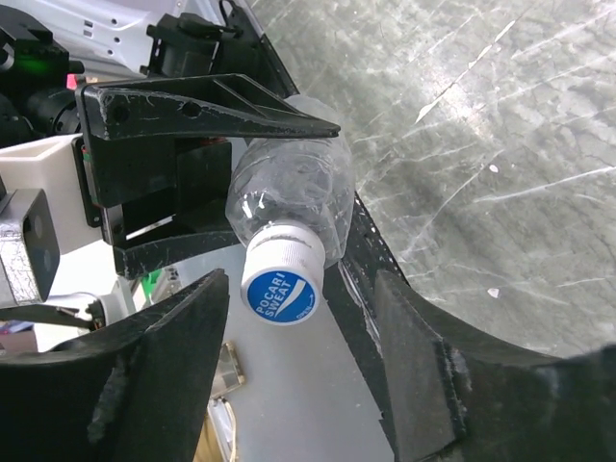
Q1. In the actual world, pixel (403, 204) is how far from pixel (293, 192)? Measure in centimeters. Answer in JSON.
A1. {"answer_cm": 23.9}

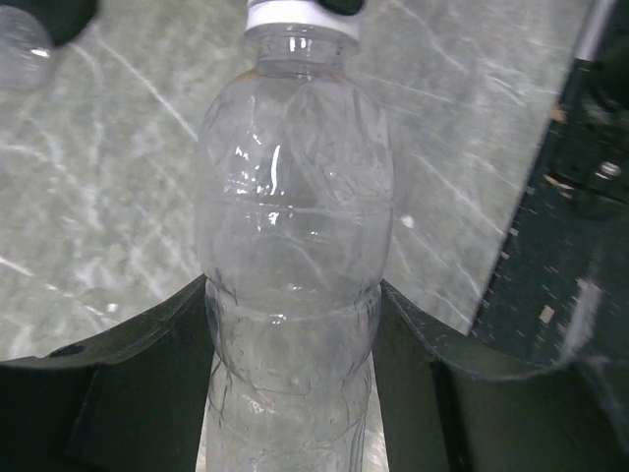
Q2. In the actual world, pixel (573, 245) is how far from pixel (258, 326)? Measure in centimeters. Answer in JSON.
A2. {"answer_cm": 28.8}

